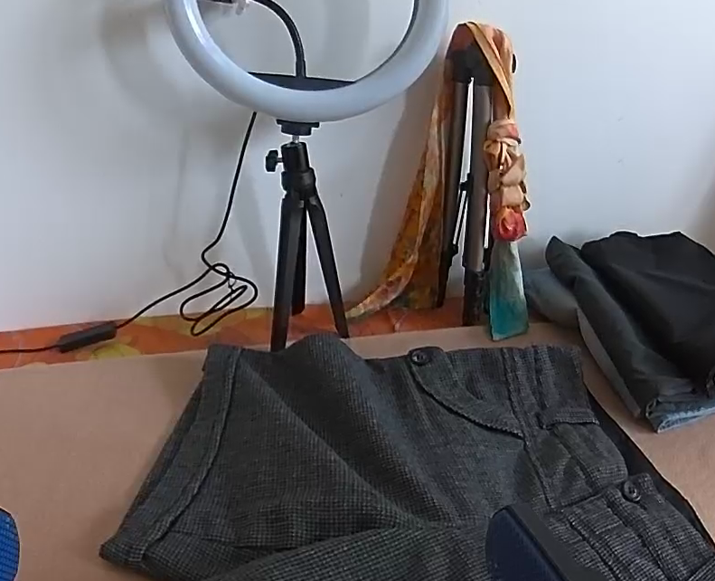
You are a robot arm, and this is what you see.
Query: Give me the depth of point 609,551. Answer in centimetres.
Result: I'd estimate 30.5 cm.
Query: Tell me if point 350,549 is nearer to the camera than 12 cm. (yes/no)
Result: No
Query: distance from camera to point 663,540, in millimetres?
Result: Estimated at 308 mm.
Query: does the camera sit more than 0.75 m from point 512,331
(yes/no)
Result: No
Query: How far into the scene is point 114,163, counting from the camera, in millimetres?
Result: Point 114,163 sits about 539 mm away.
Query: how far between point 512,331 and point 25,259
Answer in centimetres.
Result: My estimate is 55.5 cm.
